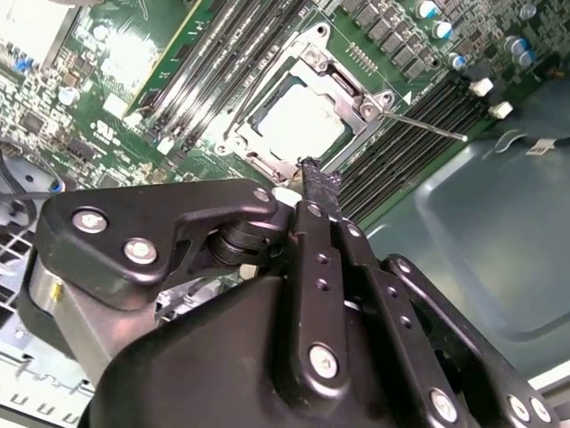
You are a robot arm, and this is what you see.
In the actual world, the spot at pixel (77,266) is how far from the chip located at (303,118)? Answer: 6.8 in
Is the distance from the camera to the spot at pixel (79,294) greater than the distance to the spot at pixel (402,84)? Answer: No
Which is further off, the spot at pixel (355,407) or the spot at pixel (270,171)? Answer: The spot at pixel (270,171)
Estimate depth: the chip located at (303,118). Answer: 8.5 in
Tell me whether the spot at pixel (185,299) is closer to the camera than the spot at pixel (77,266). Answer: No
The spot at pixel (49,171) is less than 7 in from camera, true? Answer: No
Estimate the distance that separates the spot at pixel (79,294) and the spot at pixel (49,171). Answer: 8.7 in
